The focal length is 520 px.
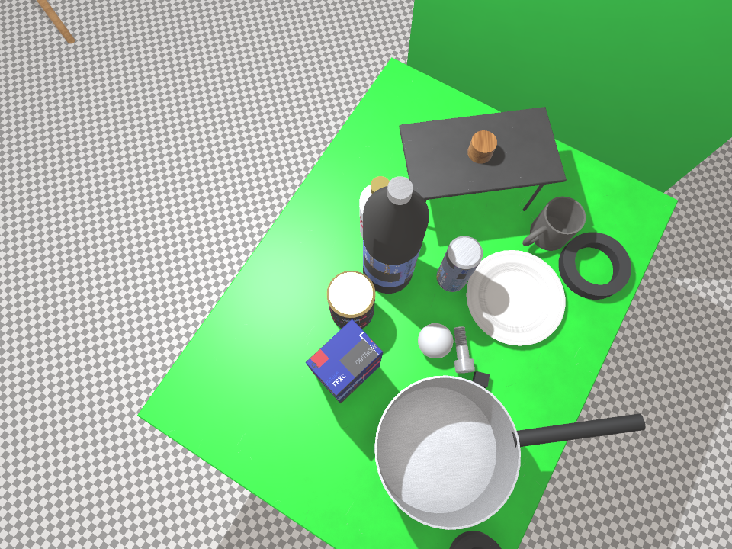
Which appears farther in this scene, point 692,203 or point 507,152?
point 692,203

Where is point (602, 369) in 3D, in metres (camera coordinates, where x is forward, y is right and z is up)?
(1.576, 0.715, -0.287)

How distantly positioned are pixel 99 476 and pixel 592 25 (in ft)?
5.309

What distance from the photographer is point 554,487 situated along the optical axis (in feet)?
4.841

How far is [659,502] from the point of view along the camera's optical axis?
4.810 feet

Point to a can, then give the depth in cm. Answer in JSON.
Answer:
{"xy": [459, 263], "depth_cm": 77.6}

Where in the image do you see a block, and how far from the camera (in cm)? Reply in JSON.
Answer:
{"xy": [481, 378], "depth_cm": 83.9}

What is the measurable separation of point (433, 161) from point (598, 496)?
116.5 centimetres

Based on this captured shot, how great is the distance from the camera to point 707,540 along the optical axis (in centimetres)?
143.8

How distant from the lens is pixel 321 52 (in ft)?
6.291

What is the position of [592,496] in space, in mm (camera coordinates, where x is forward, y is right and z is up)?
(1469, 638, -623)

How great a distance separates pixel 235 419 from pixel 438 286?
40.1cm

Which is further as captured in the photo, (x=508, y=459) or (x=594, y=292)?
(x=594, y=292)

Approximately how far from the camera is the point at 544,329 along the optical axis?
0.870 metres

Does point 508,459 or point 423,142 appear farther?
point 423,142

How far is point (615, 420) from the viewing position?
2.317 feet

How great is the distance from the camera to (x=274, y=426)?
832 mm

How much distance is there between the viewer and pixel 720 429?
60.08 inches

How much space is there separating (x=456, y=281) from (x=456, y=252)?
0.075 m
